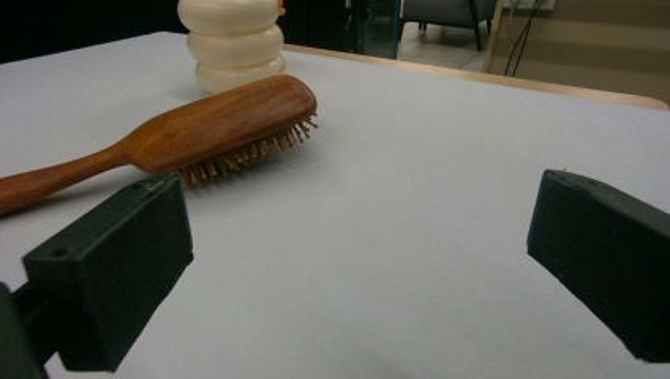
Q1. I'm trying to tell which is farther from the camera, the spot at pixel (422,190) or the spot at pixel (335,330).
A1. The spot at pixel (422,190)

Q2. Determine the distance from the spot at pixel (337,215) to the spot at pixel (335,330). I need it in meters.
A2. 0.078 m

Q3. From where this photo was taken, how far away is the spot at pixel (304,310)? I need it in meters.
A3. 0.158 m

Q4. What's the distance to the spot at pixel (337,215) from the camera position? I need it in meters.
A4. 0.212 m

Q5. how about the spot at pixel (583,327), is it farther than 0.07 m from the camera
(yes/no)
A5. Yes

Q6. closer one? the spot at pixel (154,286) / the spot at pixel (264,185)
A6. The spot at pixel (154,286)

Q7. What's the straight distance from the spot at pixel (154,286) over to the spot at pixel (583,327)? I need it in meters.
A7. 0.165 m

